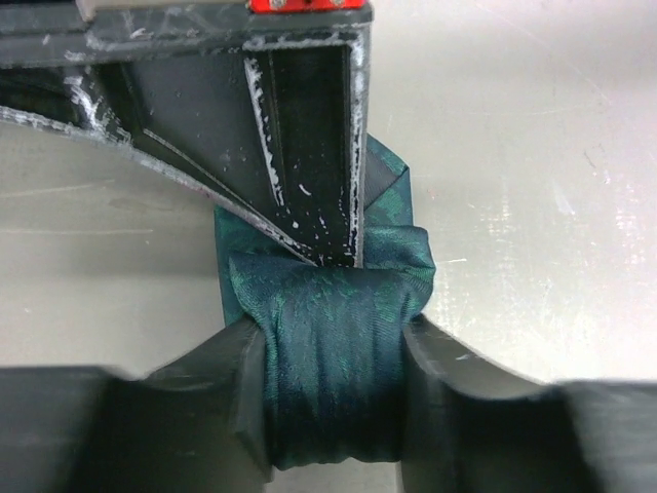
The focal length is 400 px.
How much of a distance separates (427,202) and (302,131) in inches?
3.28

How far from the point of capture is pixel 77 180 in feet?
0.533

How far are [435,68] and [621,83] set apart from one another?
85 millimetres

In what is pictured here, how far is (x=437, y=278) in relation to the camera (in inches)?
6.27

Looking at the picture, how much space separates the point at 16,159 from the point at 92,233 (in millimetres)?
46

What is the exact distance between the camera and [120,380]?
0.035 metres

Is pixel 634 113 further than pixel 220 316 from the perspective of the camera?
Yes

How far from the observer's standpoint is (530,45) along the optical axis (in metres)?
0.184

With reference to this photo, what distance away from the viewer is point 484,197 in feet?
0.549

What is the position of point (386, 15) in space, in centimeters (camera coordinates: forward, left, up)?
(18.5, -2.4, 10.7)

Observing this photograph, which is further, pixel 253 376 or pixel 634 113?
pixel 634 113

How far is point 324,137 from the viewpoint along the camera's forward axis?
0.324 feet

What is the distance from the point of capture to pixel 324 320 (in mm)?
104

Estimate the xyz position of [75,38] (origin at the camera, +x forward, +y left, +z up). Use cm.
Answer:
(7.1, 4.7, 3.8)

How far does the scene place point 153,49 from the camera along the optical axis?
0.234 ft

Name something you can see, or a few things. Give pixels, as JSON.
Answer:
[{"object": "dark teal tie", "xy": [340, 349]}]

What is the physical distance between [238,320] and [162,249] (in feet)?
0.214
